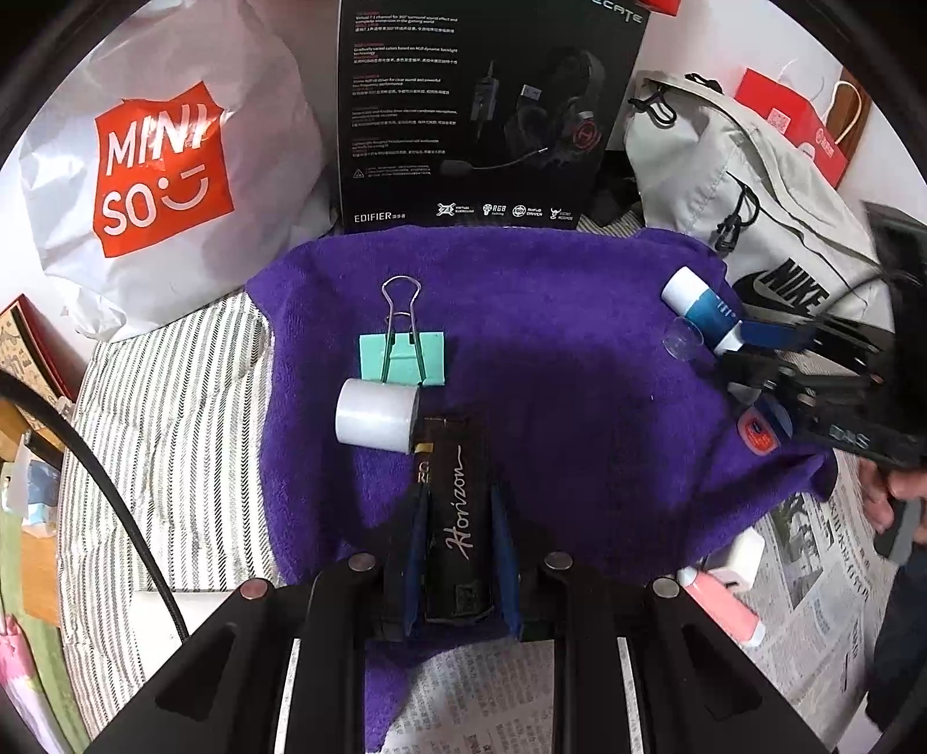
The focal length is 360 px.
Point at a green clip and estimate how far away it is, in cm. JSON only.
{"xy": [403, 360], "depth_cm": 17.1}
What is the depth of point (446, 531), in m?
0.107
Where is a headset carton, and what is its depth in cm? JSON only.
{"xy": [481, 111], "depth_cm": 18.1}
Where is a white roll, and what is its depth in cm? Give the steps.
Pixel: (377, 415)
Opposite edges: (336, 409), (413, 420)
Size in pixels = √((413 - 336)² + (420 - 409)²) = 78 px
True size ≈ 3.2 cm
Depth = focal length · true size / size in pixels = 360 · 3.2 / 78 = 14.8 cm
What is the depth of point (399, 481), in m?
0.153
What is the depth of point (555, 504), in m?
0.153
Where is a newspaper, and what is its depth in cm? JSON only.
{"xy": [481, 696], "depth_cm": 11.0}
